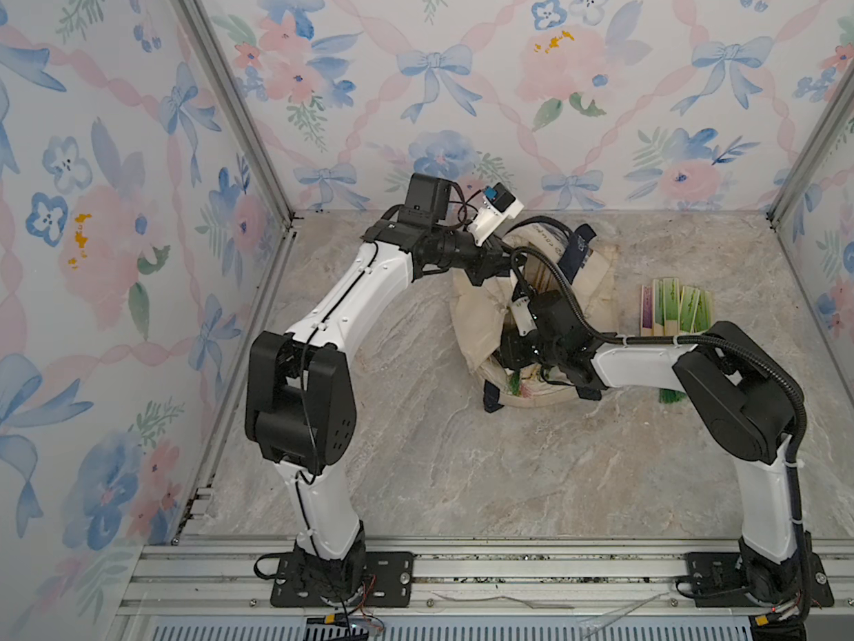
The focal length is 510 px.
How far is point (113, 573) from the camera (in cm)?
71.6
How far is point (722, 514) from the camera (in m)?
0.822
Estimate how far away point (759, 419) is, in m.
0.530
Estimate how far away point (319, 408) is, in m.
0.489
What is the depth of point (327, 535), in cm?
61.1
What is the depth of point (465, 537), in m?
0.812
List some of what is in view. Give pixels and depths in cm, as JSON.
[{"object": "aluminium base rail frame", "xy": [470, 598], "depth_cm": 74.7}]
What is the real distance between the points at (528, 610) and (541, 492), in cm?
16.3
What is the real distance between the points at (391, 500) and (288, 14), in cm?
85.0
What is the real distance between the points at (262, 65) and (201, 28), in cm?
11.3
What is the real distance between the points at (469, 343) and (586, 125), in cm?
52.7
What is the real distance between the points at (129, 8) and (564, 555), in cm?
104.9
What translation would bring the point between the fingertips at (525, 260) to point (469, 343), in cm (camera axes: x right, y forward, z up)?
-9.6, 6.2, -14.6
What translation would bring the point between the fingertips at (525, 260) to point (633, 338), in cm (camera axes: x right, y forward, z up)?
13.7, -15.3, -10.6
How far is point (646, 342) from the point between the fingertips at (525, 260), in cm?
25.6
